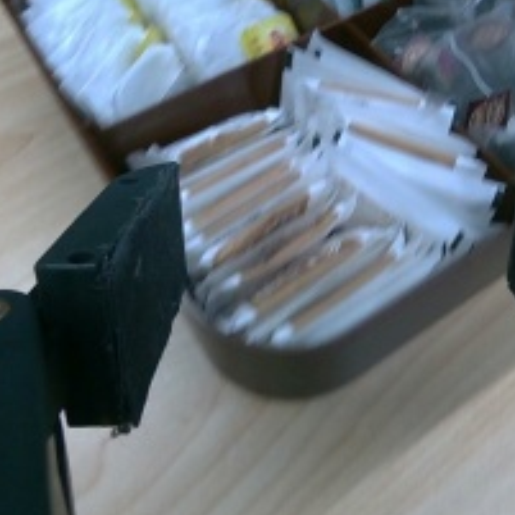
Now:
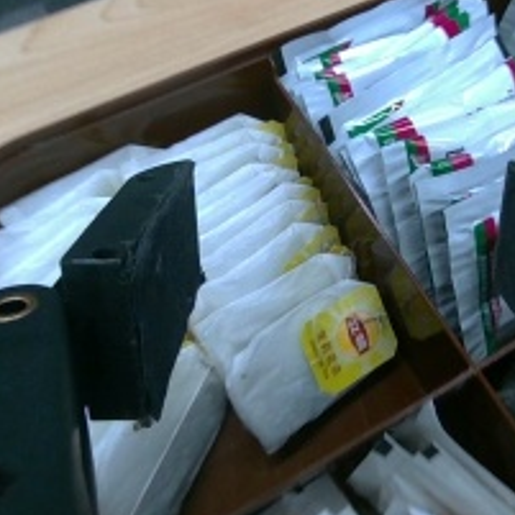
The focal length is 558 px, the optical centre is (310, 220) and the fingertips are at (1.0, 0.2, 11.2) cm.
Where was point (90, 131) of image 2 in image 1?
out of view
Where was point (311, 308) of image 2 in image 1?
[247, 24]
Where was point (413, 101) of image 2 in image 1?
out of view
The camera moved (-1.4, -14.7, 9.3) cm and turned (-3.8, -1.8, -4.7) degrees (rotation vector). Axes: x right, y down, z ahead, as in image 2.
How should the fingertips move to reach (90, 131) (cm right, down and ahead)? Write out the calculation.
In image 1: out of view, so can't triangulate
Estimated depth ~ 18.5 cm
Right of the camera = (x - centre x) * depth / focal length = (90 - 310) * 18.5 / 558 = -7.3 cm
Down from the camera = (y - centre y) * depth / focal length = (131 - 220) * 18.5 / 558 = -3.0 cm
Offset = (right, down, depth) - fingertips = (-7.3, -3.0, 18.5) - (1.0, 0.2, 11.2) = (-8.3, -3.2, 7.3) cm
Between the fingers? no
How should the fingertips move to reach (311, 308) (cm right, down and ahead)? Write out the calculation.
In image 1: (247, 24)
Lens distortion: small
With the camera's turn undone = (247, 24) rotated by (3.8, 1.8, 4.7) degrees = (281, -22)
Parallax in y = -22 - 308 = -330 px
Pixels from centre = -22 - 220 = -242 px
Depth = (focal length * move down - pixels from centre * move ahead) / parallax = (558 * (-14.7) - (-242) * 9.3) / (-330) = (-8202.6 - (-2250.6)) / (-330) = -5952 / (-330) = 18.0 cm
Right of the camera = (x - centre x) * depth / focal length = (311 - 310) * 18.0 / 558 = 0.0 cm
Down from the camera = (y - centre y) * depth / focal length = (308 - 220) * 18.0 / 558 = 2.8 cm
Offset = (right, down, depth) - fingertips = (0.0, 2.8, 18.0) - (1.0, 0.2, 11.2) = (-1.0, 2.6, 6.8) cm
Between the fingers? no
